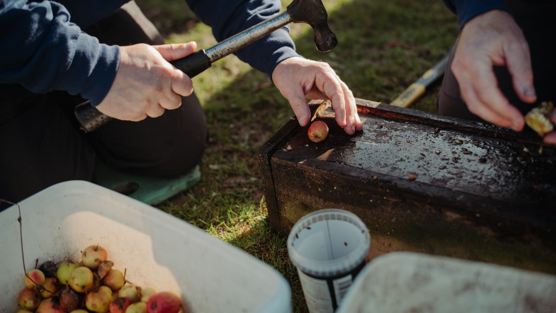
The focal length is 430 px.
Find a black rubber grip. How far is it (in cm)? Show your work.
Location: (182, 64)
Edge pixels: (79, 122), (207, 57)
Size in the image = sqrt((207 - 79)**2 + (122 - 57)**2) = 144 px
Actual size ~ 18.7 cm
Depth = focal length * actual size / size in the image = 430 * 18.7 / 144 = 55.8 cm
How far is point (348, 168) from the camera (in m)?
0.529
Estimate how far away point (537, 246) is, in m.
0.449
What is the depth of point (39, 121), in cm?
66.6
